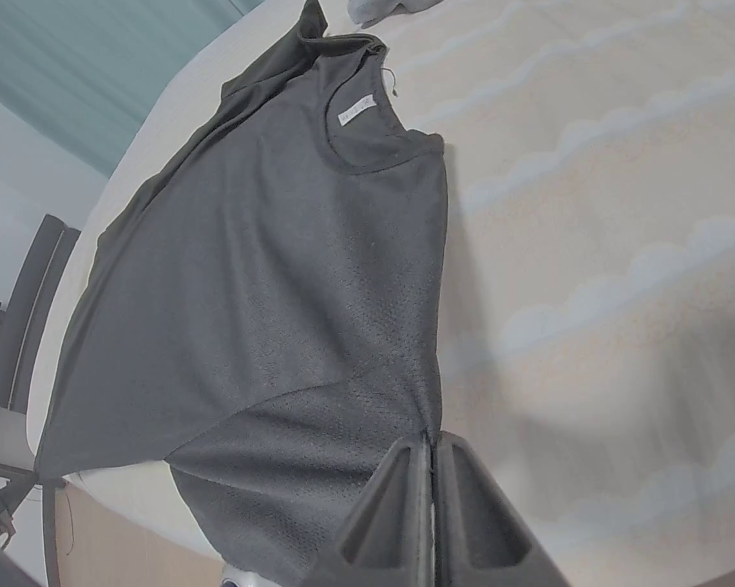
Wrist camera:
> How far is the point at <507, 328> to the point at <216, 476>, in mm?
The distance is about 177mm.
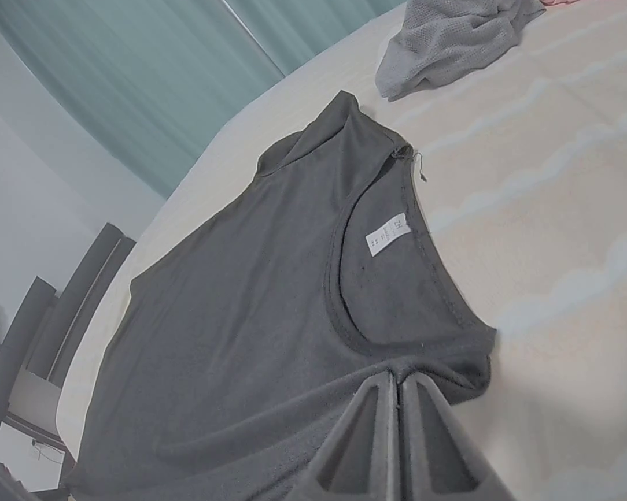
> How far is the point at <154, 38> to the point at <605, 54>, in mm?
The distance is about 2124mm.
